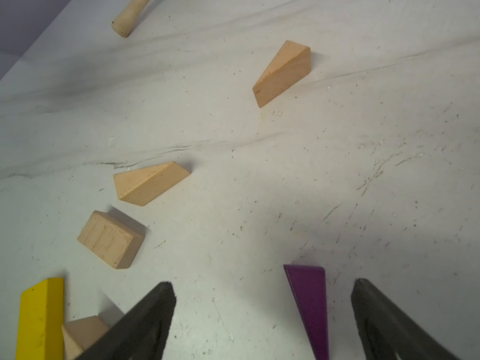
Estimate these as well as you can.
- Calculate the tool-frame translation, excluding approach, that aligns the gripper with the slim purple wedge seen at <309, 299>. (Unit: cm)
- To line the gripper up with the slim purple wedge seen at <309, 299> in its own frame, it should move 3.0cm to the right and 3.6cm down.
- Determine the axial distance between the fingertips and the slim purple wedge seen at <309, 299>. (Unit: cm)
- 2.2cm ahead.
